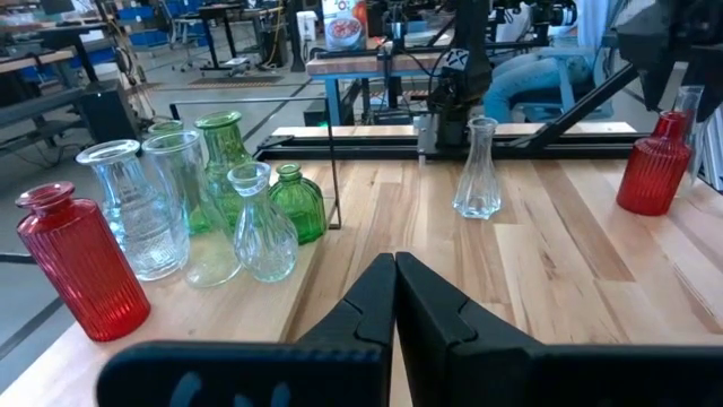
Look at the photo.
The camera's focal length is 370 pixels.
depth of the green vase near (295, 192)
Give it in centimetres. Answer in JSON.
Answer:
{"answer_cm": 40.2}
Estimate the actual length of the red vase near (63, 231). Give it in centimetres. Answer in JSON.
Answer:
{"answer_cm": 13.5}
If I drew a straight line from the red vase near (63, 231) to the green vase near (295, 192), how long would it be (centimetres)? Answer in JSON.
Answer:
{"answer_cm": 20.2}
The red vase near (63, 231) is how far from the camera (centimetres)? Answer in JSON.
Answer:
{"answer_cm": 26.4}
